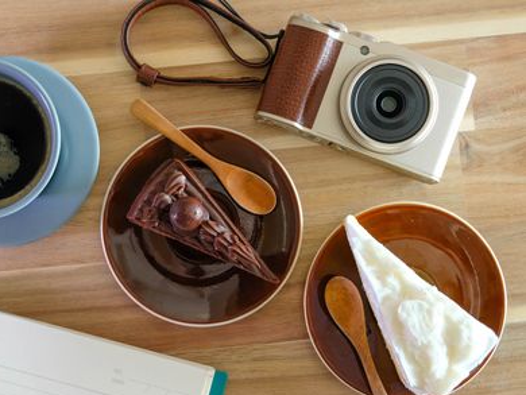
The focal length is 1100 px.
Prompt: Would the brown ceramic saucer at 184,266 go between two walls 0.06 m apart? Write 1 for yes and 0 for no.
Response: 0

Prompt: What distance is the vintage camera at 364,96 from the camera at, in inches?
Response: 25.8

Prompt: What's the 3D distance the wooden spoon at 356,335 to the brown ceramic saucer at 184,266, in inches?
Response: 4.4

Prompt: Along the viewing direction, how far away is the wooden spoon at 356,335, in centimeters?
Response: 66.6

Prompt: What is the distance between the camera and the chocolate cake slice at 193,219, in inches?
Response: 25.0

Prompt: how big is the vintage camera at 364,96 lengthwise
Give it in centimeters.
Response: 11.4

